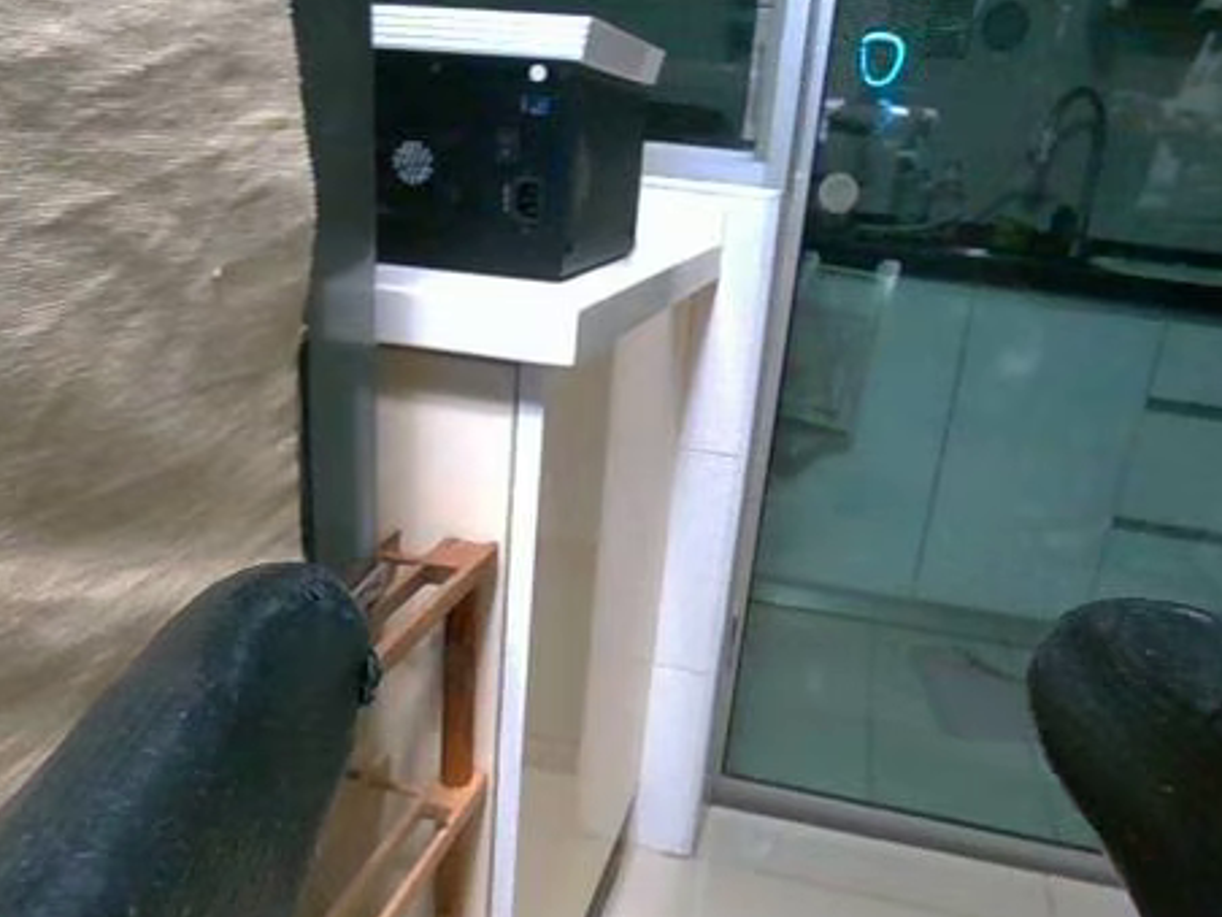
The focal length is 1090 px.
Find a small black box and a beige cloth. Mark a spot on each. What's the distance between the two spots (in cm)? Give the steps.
Small black box: pixel (504, 152), depth ≈ 69.2 cm
Beige cloth: pixel (41, 206), depth ≈ 29.9 cm
Gap in the image plane ≈ 17.3 cm
Depth gap = 69.2 - 29.9 = 39.3 cm
Straight-line distance = √(gap in the image plane² + depth gap²) = √(17.3² + 39.3²) = 42.9 cm
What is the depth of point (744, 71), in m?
1.02
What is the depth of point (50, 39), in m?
0.29
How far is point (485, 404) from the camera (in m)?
0.68
